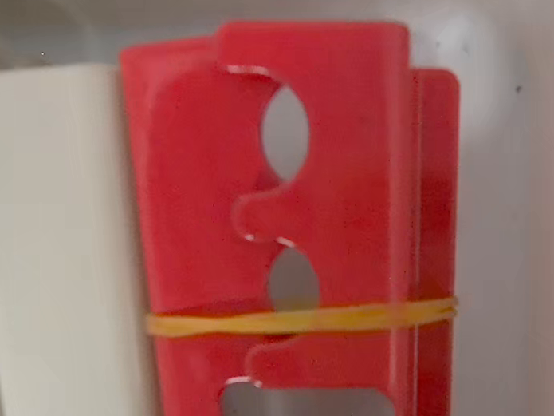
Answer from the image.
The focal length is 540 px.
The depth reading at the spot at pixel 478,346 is 9.8cm.
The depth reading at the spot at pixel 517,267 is 9.5cm.
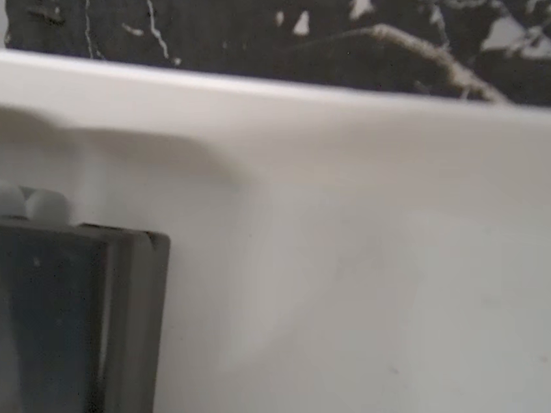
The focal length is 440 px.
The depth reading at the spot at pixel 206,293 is 9.6cm.
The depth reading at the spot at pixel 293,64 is 10.1cm.
